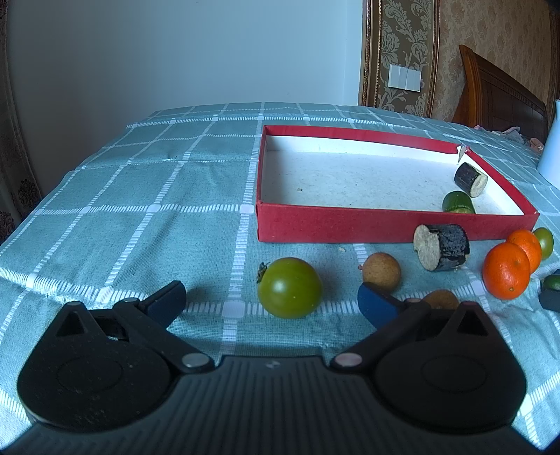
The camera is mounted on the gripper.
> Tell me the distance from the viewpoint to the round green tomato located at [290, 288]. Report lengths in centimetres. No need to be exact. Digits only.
13
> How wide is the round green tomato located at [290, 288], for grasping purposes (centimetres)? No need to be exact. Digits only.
3
